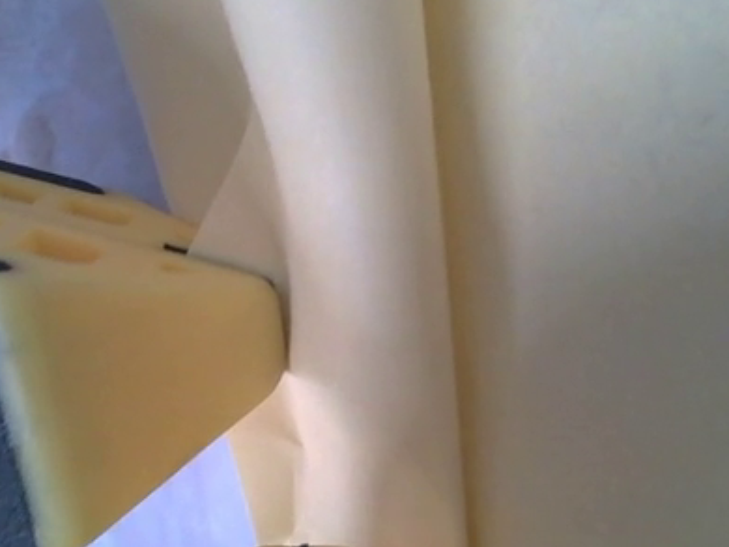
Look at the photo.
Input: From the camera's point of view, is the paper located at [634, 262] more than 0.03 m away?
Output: yep
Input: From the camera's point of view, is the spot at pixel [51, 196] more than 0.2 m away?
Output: nope
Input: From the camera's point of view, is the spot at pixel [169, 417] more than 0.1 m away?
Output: nope
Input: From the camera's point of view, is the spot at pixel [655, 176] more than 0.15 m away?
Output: nope
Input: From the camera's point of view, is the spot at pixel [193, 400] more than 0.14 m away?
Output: nope
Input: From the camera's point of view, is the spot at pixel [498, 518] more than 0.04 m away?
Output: yep
